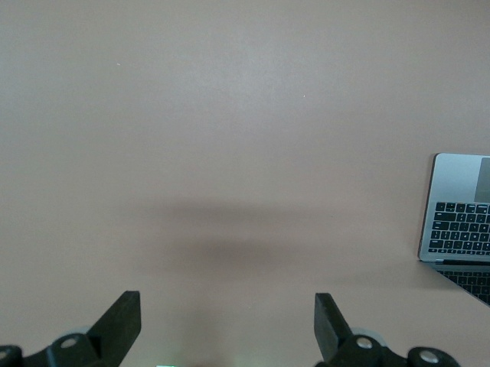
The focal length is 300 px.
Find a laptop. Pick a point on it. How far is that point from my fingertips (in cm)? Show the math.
Where the fingertips would meet: at (228, 298), depth ≈ 16.4 cm
Laptop: at (455, 241), depth ≈ 56.7 cm
Forward = object depth − fingertip depth = 56.7 − 16.4 = 40.3 cm
Right of the fingertips ≈ 41.1 cm
Down from the fingertips ≈ 4.3 cm
Straight-line distance = √(forward² + right² + down²) = √(40.3² + 41.1² + 4.3²) = 57.7 cm
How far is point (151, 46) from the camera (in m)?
0.510
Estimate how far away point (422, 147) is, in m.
0.542
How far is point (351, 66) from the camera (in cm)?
51.7
